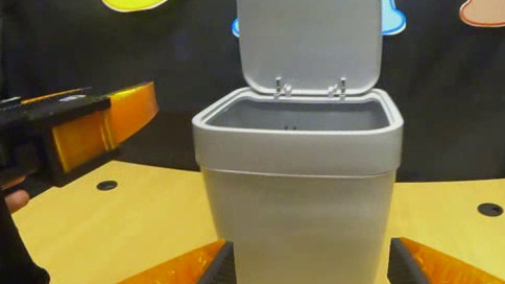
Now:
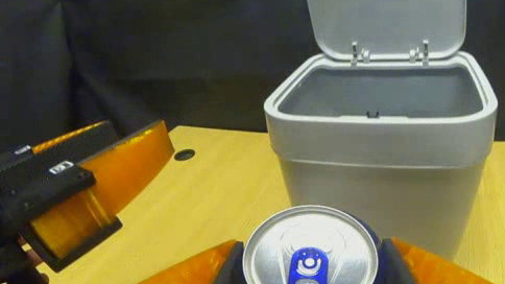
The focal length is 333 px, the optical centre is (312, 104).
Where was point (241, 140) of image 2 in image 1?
[164, 176]
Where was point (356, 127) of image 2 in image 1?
[279, 138]
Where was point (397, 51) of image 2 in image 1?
[316, 87]
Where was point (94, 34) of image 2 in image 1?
[30, 56]
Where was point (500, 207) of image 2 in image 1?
[419, 236]
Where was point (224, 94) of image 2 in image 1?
[148, 128]
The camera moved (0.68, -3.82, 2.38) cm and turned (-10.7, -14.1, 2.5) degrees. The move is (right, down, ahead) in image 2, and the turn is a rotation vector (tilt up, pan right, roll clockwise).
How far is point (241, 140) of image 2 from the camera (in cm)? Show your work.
Same point in image 1: (164, 176)
Lens distortion: too large to triangulate
Estimated depth ~ 77.4 cm
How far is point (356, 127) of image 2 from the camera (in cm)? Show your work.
Same point in image 1: (279, 138)
Lens distortion: too large to triangulate
Estimated depth ~ 24.6 cm
